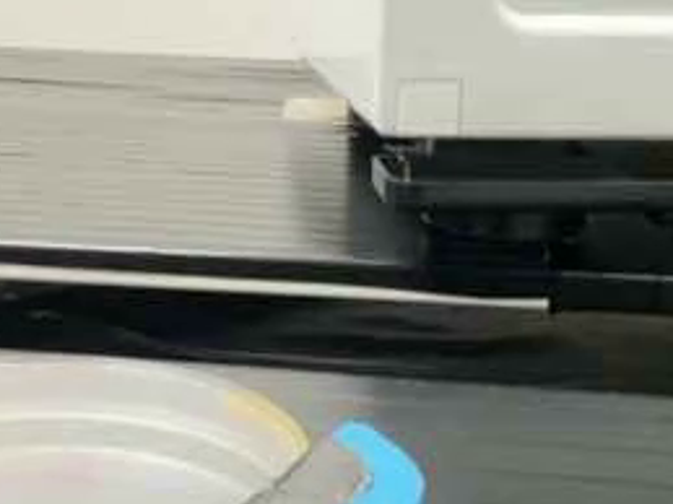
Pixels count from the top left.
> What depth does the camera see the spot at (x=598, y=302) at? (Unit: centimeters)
36.1
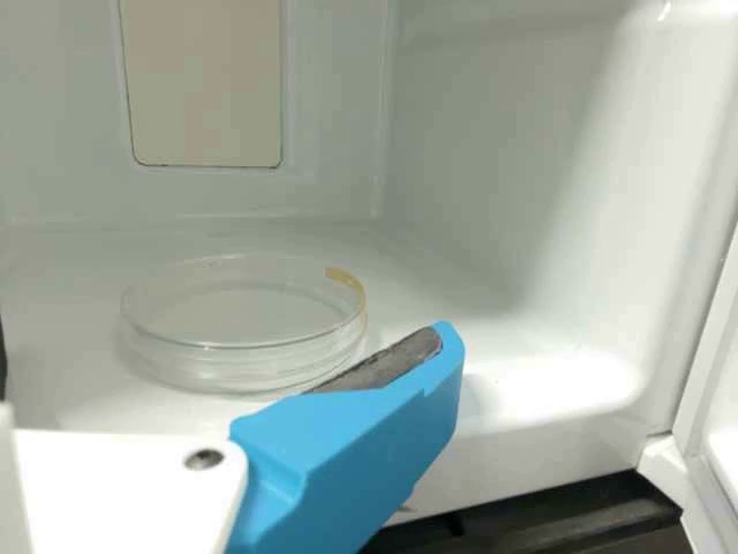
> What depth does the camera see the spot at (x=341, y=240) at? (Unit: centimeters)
35.3
